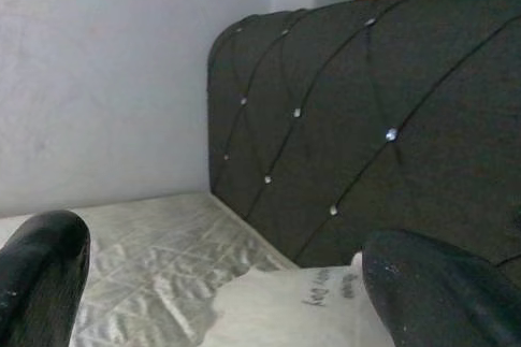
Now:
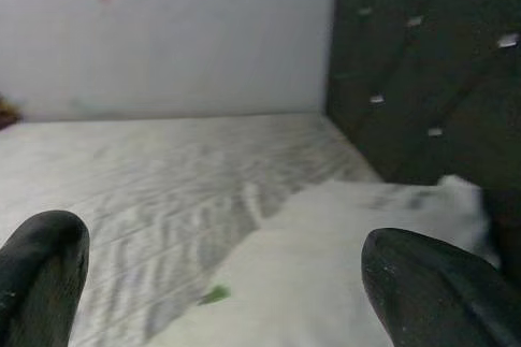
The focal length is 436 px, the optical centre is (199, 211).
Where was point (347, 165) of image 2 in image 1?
[249, 245]
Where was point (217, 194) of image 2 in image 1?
[129, 295]
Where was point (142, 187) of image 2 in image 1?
hidden
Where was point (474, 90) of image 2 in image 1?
[366, 176]
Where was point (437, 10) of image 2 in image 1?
[316, 104]
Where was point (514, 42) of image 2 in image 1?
[393, 136]
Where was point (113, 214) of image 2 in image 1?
hidden
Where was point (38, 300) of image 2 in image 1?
on the gripper
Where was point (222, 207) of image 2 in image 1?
[138, 310]
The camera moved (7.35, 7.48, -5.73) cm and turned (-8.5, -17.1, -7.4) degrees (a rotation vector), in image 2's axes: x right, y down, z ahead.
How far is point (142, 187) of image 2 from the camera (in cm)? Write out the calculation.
In image 1: hidden, so can't triangulate
Depth ≈ 102.8 cm
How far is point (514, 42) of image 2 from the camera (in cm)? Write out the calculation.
In image 1: (393, 136)
Lens distortion: small
With the camera's turn undone = (393, 136) rotated by (8.5, 17.1, 7.4) degrees = (608, 85)
Parallax in x = 608 − 514 = 94 px
Pixels from centre = 608 − 199 = 409 px
Depth = (focal length × move right − pixels from centre × move ahead) ÷ parallax = (436 × 7.35 − 409 × (-5.73)) ÷ 94 = (3204.6 − (-2343.57)) ÷ 94 = 5548.17 ÷ 94 = 59.0 cm
